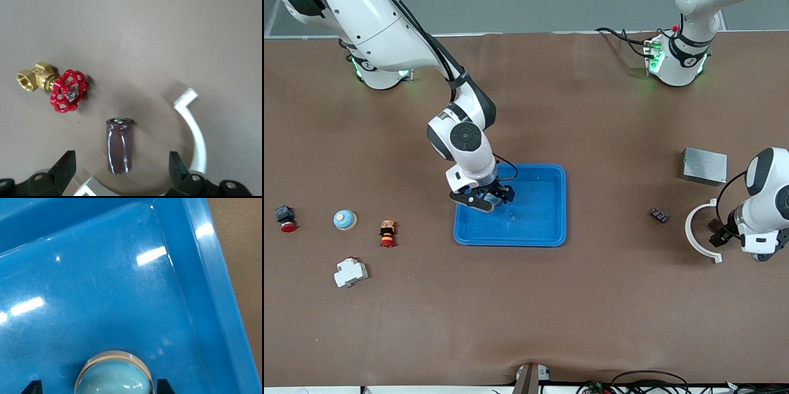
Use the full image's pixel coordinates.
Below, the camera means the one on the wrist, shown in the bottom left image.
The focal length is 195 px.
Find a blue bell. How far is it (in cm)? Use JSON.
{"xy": [114, 392], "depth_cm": 12.7}
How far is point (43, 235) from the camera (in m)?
0.151
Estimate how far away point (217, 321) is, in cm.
12.8
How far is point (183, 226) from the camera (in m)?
0.128
